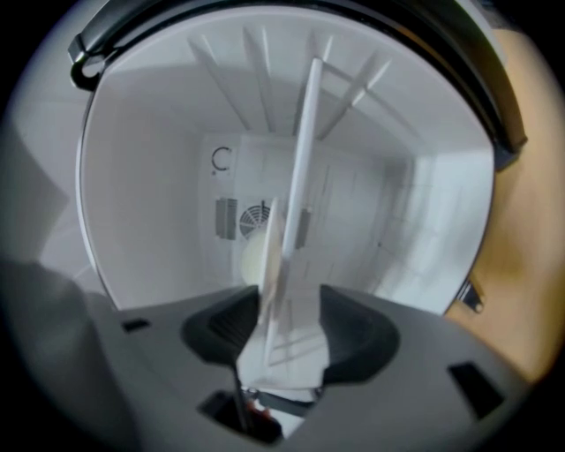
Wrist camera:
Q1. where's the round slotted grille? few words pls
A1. inside the white compartment, on its back wall

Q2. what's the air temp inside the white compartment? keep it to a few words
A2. can't tell from a photo

Q3. Find the distance between point (171, 185) and the camera. (Unit: cm) Leave out the unit.
A3. 16.1

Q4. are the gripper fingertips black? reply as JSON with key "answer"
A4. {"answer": "yes"}

Q5. Could you tell me how far apart point (365, 194) and point (370, 155) really are (cm)? Leave out the unit.
A5. 7.5

